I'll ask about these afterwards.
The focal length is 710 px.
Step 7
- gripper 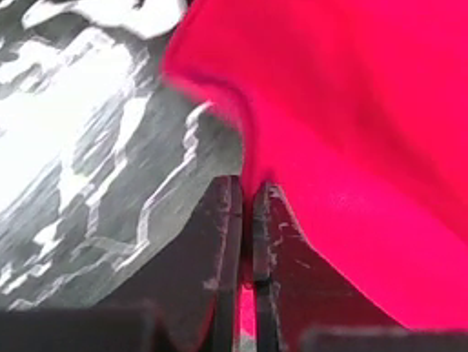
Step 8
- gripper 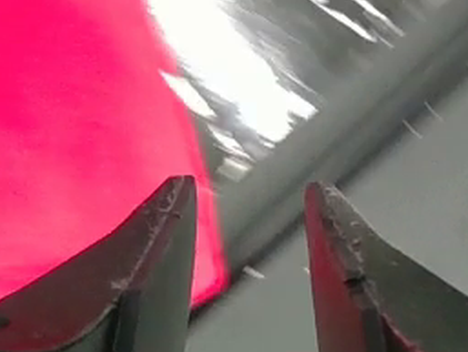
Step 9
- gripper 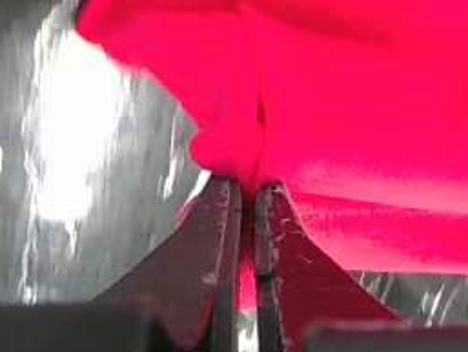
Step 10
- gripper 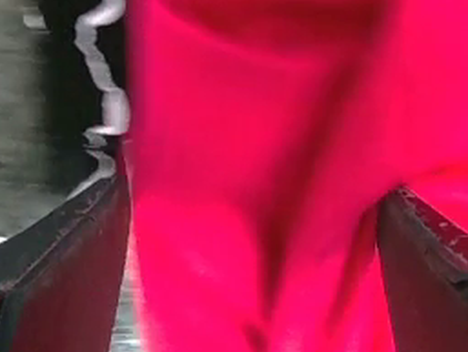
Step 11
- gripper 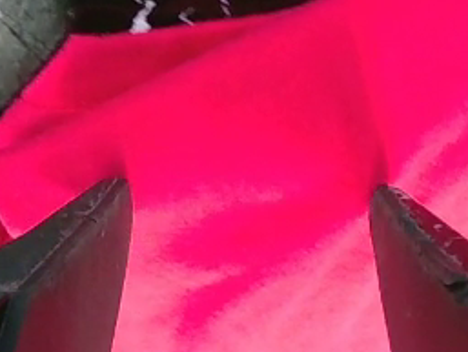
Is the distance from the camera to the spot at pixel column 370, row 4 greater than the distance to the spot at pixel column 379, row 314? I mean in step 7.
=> Yes
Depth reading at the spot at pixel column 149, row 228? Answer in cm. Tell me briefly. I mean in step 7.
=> That's 26.5 centimeters.
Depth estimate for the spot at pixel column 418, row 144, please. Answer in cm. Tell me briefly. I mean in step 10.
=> Maybe 14.5 centimeters.
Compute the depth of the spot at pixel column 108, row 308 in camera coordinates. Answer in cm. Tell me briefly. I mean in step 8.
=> The depth is 8.4 centimeters.
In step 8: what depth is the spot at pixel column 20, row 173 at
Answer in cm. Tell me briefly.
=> 27.6 centimeters or so.
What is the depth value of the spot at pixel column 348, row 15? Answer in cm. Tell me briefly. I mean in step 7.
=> It's roughly 24.2 centimeters from the lens.
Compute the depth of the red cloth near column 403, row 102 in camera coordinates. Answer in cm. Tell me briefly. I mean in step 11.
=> I'd say 14.7 centimeters.
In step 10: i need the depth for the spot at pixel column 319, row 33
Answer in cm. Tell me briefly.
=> I'd estimate 13.6 centimeters.
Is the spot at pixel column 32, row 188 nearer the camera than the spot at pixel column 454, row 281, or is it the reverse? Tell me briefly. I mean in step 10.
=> The spot at pixel column 454, row 281 is closest.
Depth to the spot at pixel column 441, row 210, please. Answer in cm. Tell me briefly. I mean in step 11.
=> Around 16.8 centimeters.
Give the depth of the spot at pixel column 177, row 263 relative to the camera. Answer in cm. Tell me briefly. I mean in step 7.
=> About 10.0 centimeters.
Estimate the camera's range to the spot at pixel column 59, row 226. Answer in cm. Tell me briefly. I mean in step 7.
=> Roughly 25.6 centimeters.
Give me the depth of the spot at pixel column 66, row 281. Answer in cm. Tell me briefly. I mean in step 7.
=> Around 26.6 centimeters.
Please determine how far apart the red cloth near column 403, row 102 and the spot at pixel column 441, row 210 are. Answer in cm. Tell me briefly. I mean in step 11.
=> 3.5 centimeters or so.
